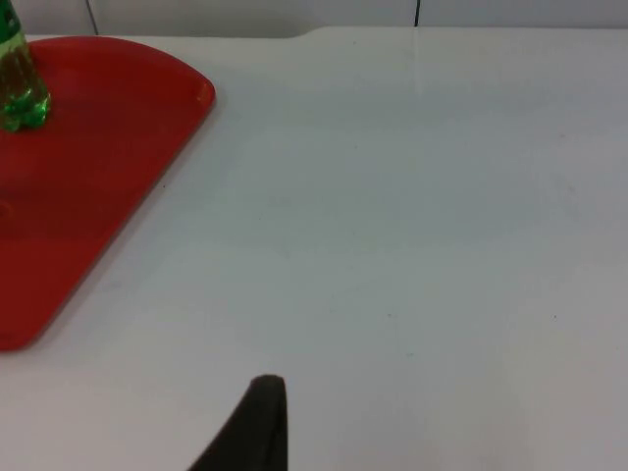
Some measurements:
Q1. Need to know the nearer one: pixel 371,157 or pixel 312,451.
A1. pixel 312,451

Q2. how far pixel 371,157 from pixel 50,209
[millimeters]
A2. 296 mm

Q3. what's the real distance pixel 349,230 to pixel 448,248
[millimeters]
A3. 84 mm

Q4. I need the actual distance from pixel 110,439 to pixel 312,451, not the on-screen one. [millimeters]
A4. 135 mm

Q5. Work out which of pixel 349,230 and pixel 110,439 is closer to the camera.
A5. pixel 110,439

